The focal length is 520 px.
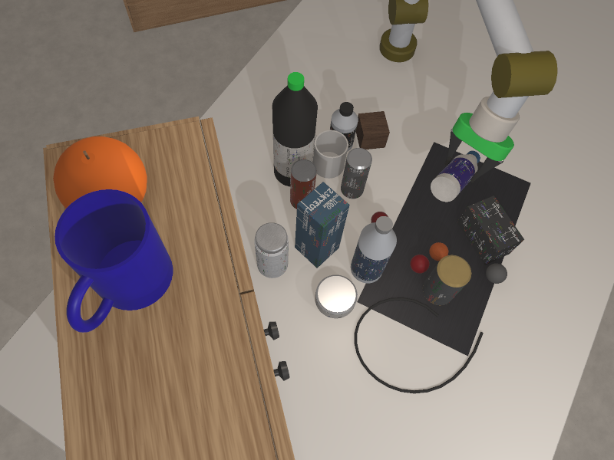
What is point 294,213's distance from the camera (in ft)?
3.843

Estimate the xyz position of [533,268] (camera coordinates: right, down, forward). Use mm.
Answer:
(493, 84, 1139)

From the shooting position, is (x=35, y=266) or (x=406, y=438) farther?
(x=35, y=266)

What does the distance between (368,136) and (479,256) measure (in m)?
0.366

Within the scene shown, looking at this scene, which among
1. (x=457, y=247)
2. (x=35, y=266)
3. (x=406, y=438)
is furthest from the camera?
(x=35, y=266)

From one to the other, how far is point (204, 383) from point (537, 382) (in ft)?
2.657

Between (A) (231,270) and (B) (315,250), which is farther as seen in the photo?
(B) (315,250)

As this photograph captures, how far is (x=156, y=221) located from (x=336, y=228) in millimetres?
524

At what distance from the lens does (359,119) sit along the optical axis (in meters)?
1.219

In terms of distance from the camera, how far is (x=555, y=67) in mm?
845

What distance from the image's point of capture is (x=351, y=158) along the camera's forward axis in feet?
3.548

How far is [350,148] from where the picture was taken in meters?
1.245

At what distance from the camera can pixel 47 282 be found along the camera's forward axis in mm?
1920

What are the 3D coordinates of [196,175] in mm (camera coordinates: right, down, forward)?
(-115, -57, 548)

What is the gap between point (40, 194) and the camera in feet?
6.803

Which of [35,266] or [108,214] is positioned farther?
[35,266]

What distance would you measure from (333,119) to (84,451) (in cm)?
88.6

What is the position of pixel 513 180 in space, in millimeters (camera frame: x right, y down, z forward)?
(485, -117, 1233)

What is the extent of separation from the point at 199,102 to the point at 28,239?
2.924 ft

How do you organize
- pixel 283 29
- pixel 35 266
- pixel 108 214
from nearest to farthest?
pixel 108 214 → pixel 283 29 → pixel 35 266

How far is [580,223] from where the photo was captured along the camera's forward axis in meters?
1.192

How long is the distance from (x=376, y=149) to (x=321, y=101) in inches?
7.56

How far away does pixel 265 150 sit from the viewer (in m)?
1.240
